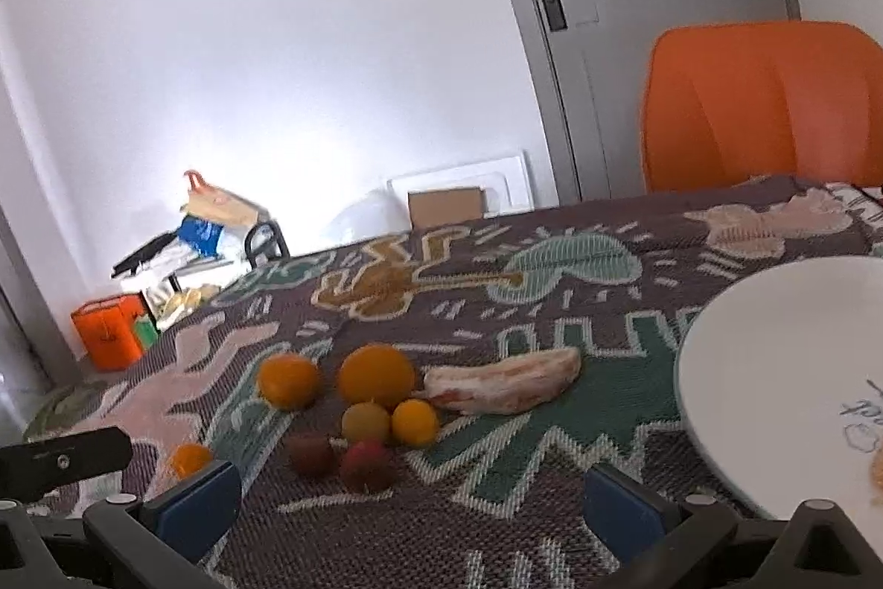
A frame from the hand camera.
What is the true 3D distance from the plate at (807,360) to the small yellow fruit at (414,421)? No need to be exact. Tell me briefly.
It's about 20 cm.

